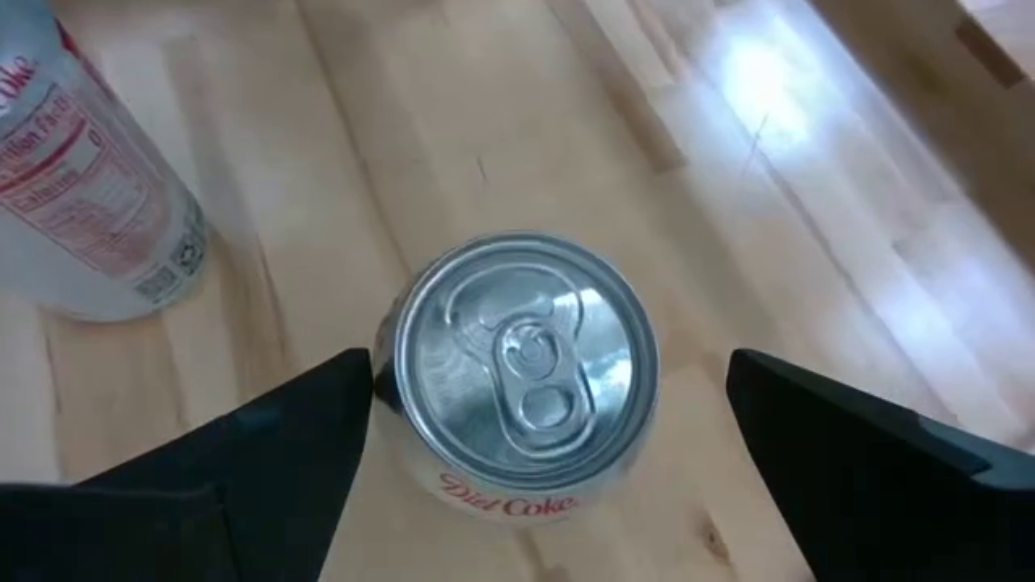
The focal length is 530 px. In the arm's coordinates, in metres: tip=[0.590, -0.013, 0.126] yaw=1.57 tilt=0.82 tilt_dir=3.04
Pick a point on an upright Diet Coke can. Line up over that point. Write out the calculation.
Upright Diet Coke can: pixel (521, 383)
Where the gripper would land: (564, 375)
Error right in the picture ≈ -0.010 m
Error up in the picture ≈ -0.004 m
Picture right, in the arm's axes = (cos(yaw), sin(yaw)) = (cos(1.57), sin(1.57)) = (0.001, 1.000)
Picture up, in the arm's axes = (-sin(yaw), cos(yaw)) = (-1.000, 0.001)
Move = error right × picture right + error up × picture up = -0.010 × (0.001, 1.000) + (-0.004) × (-1.000, 0.001) = (0.004, -0.010) m
Goal = tip + move = (0.590, -0.013) + (0.004, -0.010) = (0.594, -0.023) m
Length of the move = √(0.004² + (-0.010)²) = 0.011 m
Lined up already (within 0.02 m)? 0.011 < 0.02, so yes
